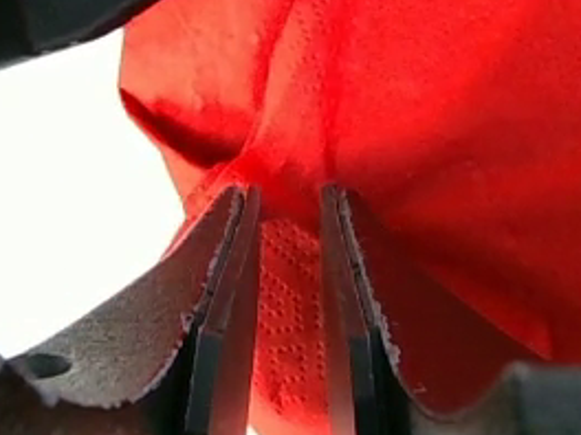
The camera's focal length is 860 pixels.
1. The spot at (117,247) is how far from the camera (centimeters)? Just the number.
20.6
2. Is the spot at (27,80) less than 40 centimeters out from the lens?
yep
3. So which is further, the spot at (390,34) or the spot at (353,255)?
spot at (390,34)
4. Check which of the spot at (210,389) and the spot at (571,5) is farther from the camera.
spot at (571,5)
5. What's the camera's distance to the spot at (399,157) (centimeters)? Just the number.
14.3
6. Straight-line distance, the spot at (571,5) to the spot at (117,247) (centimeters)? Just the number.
12.3
